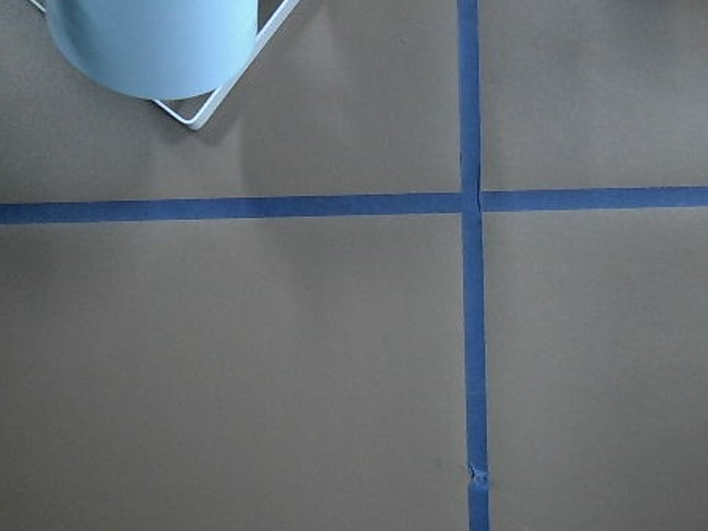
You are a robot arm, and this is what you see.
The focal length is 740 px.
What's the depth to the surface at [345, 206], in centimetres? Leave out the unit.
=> 35.6
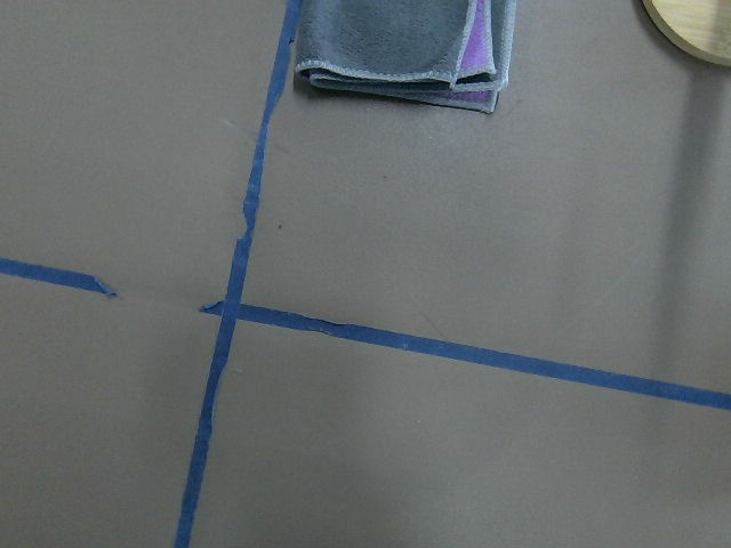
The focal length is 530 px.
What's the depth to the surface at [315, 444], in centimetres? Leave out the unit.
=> 33.1
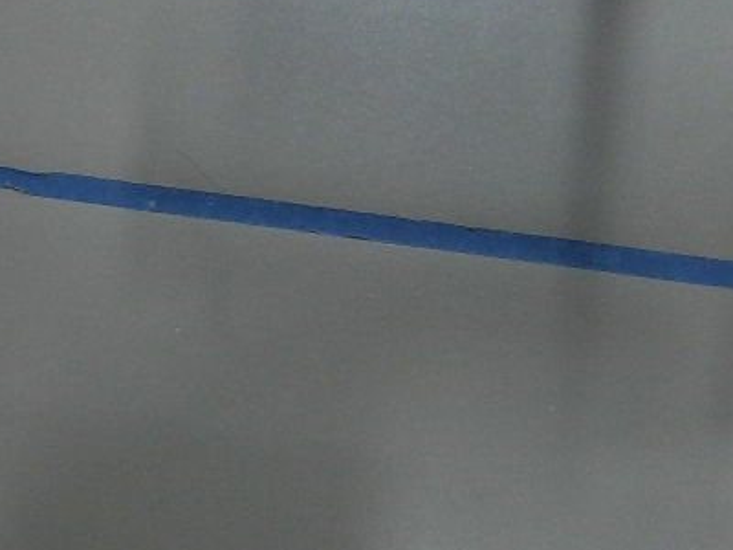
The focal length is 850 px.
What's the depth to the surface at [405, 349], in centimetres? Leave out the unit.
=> 31.2
